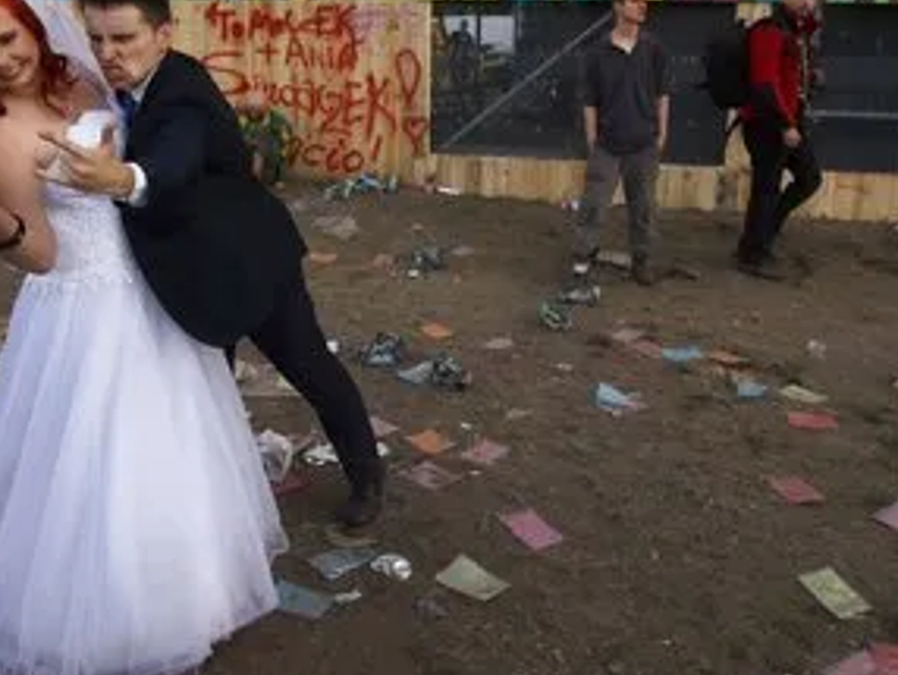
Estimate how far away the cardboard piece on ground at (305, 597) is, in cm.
320.3
